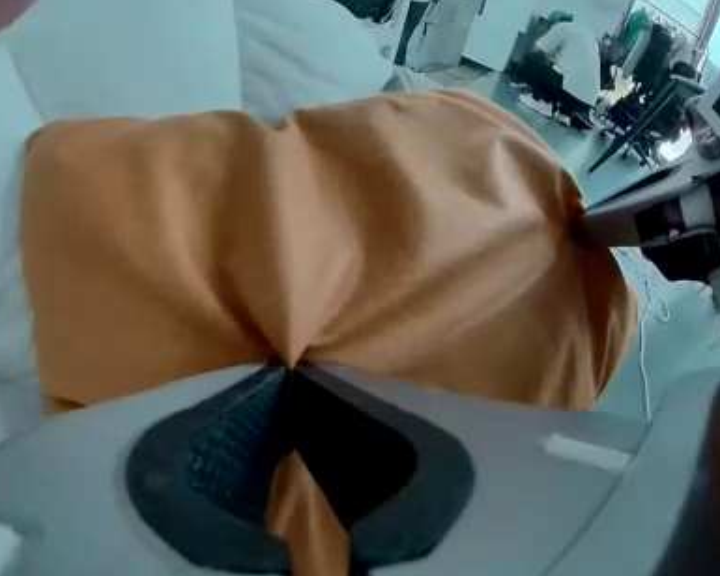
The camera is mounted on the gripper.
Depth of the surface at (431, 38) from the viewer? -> 2492 mm.
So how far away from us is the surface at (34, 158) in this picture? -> 93 mm.
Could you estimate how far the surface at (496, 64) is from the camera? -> 2440 mm.
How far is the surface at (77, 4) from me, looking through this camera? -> 84 mm.
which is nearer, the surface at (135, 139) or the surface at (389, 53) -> The surface at (135, 139).
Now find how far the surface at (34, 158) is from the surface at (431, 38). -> 3737 mm.
